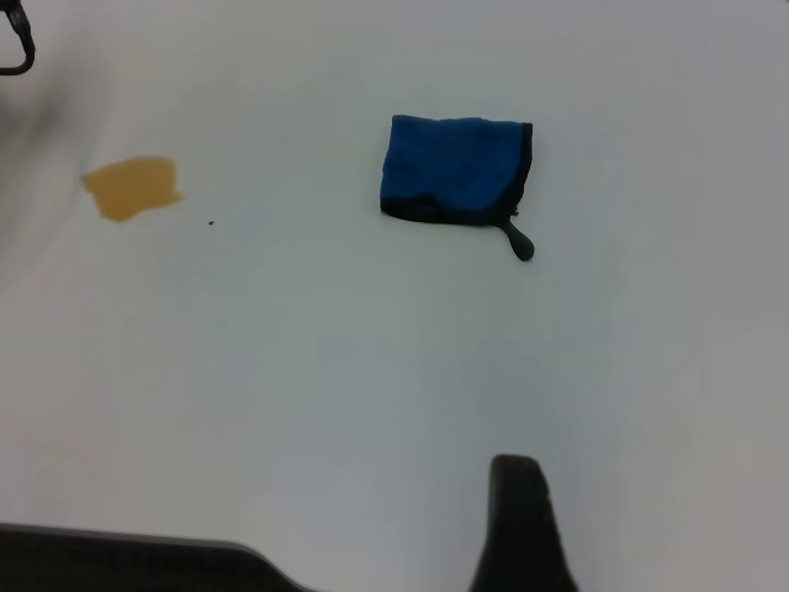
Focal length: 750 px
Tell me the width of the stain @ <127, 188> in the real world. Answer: Around 0.067 m
